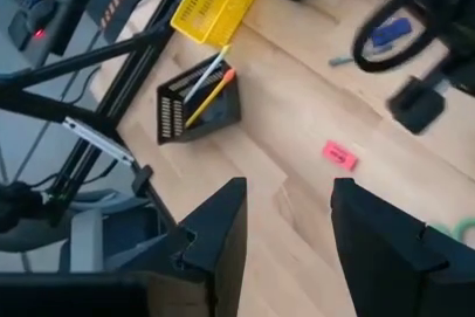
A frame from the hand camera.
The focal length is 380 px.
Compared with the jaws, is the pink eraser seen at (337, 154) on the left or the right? Right.
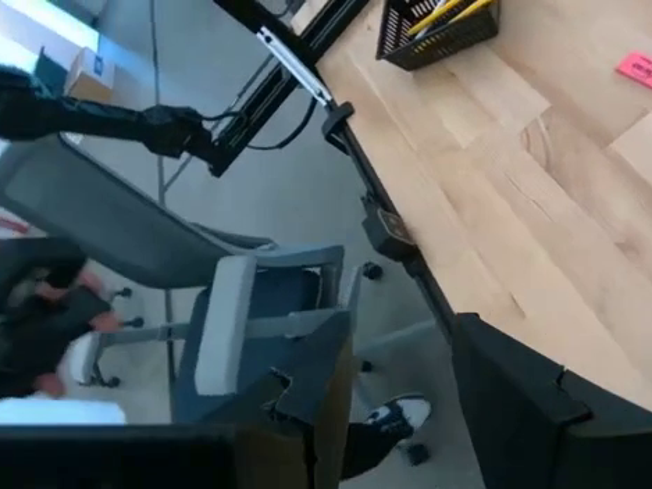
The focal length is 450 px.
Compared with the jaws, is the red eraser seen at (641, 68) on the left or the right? Right.
